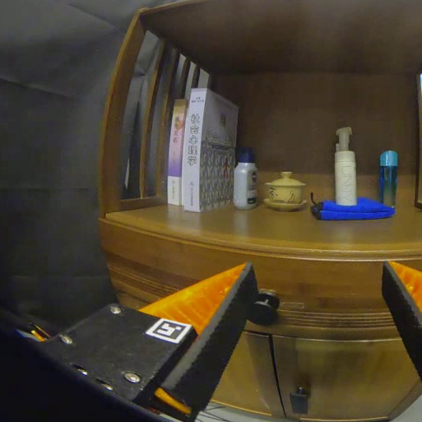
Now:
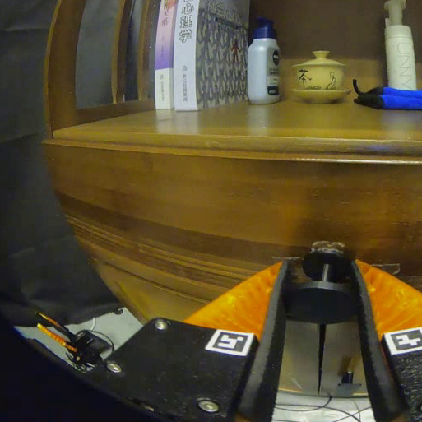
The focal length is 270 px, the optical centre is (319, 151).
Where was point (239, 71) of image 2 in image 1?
[228, 183]
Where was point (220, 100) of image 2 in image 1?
[215, 204]
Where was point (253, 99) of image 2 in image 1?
[238, 205]
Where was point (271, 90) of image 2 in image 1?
[250, 200]
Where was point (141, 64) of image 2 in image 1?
[158, 168]
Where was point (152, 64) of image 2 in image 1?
[166, 170]
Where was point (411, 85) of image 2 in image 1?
[351, 197]
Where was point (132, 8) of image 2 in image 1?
[151, 128]
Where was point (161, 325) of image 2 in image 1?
on the gripper
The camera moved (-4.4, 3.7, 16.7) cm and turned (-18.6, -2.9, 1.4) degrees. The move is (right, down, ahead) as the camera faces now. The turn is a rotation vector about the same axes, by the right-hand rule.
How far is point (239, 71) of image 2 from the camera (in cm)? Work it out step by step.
Match in image 1: (228, 183)
Lens distortion: too large to triangulate
Depth by eye ≈ 38.9 cm
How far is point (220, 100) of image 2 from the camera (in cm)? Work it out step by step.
Match in image 1: (215, 204)
Lens distortion: too large to triangulate
Depth by eye ≈ 34.0 cm
